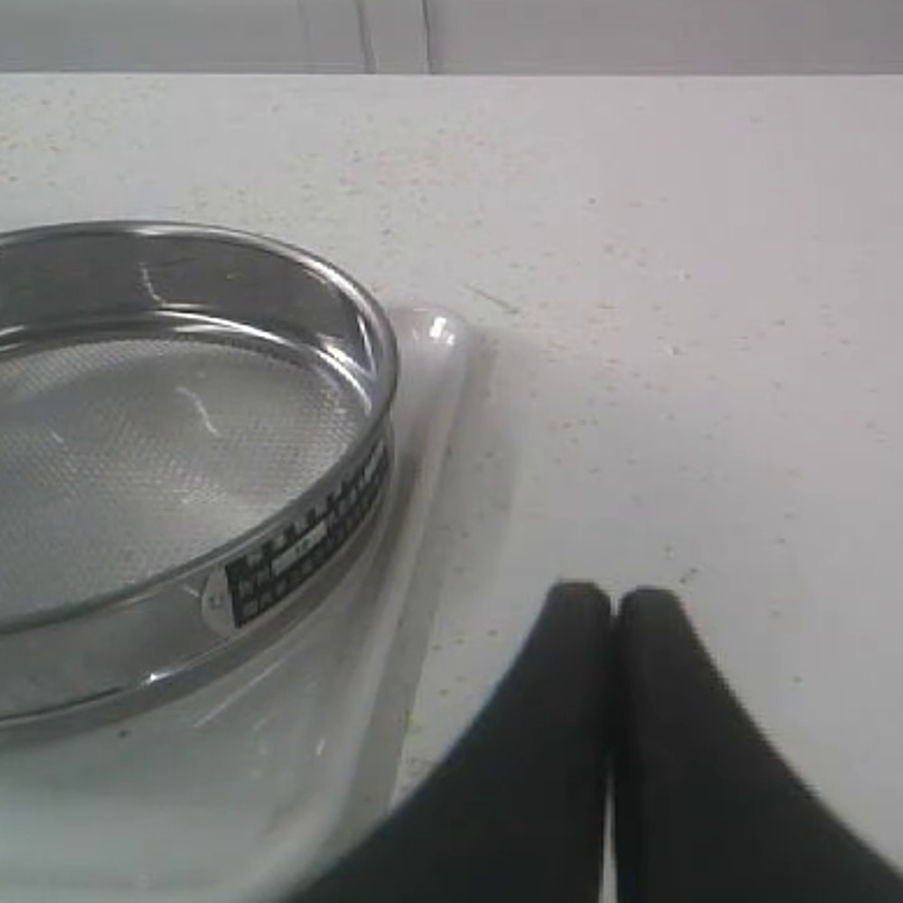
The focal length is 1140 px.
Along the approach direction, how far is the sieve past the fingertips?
~0.295 m
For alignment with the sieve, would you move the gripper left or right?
left
